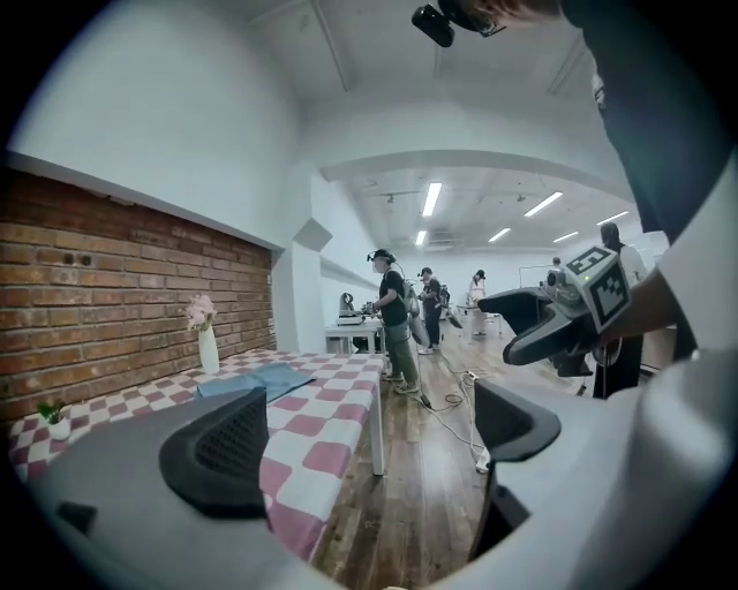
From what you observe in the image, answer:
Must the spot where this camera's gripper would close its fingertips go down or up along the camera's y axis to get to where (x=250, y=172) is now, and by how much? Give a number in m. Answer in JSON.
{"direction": "up", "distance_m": 0.805}

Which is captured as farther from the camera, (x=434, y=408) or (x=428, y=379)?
(x=428, y=379)

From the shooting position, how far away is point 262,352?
0.880 m

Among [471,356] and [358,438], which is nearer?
[358,438]

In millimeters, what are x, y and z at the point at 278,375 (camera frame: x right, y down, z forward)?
(-321, 263, 526)

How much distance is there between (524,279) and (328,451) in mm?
5475

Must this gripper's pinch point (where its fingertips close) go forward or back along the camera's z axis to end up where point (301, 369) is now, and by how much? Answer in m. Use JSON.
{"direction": "forward", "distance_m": 0.535}

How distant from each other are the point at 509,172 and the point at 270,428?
3959 millimetres

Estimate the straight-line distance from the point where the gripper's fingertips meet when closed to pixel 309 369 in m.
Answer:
0.641

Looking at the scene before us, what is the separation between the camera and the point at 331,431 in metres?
0.301

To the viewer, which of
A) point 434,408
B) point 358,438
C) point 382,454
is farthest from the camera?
point 434,408

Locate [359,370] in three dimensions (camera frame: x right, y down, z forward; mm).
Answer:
(-50, 274, 632)

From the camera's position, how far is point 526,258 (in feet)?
12.732

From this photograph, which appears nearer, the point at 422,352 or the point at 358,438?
the point at 358,438

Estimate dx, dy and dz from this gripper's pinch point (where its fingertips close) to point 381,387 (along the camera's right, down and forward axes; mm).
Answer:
(93, 988, 1785)

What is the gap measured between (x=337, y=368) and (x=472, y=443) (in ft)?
3.642

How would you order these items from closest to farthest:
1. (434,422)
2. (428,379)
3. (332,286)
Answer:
(434,422), (428,379), (332,286)

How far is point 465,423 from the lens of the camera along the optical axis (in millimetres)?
1114

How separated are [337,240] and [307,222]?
3.561 feet

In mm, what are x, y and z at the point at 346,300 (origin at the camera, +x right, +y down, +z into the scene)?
(-398, 27, 2652)

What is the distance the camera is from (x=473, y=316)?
12.366 ft

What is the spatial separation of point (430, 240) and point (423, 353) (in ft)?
10.057

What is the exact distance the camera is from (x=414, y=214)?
12.457 ft

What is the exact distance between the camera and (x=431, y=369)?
7.426 ft

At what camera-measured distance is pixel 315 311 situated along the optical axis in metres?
1.401

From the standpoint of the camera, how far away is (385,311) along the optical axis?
1.862 meters

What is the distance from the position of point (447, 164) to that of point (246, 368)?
6.423 feet
